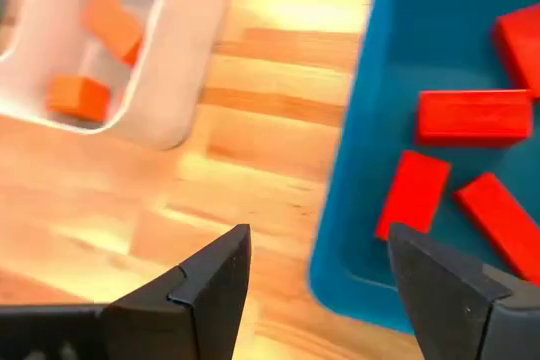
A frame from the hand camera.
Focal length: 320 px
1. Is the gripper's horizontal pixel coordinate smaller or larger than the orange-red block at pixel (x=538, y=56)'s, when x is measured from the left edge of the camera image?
smaller
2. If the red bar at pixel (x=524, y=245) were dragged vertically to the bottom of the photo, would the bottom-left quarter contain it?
no
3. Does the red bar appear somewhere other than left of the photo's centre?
yes
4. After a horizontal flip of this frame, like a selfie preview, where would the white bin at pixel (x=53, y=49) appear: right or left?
right
